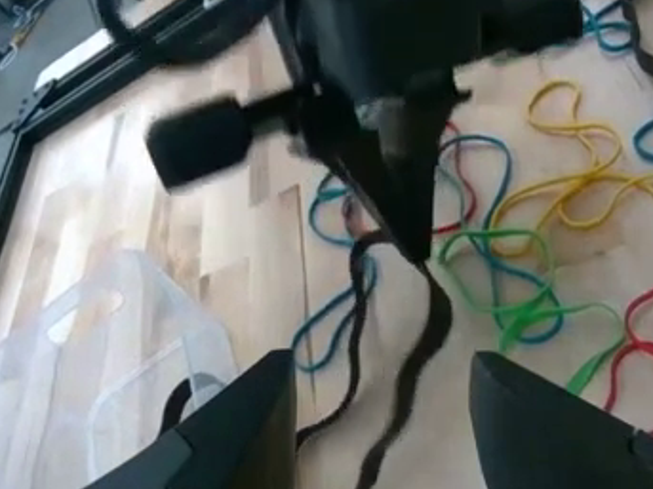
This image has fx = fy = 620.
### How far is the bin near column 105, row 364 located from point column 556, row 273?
About 32.1 centimeters apart.

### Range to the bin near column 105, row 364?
The depth is 44.9 centimeters.

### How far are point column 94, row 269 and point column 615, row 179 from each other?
Estimated: 40.9 centimeters.

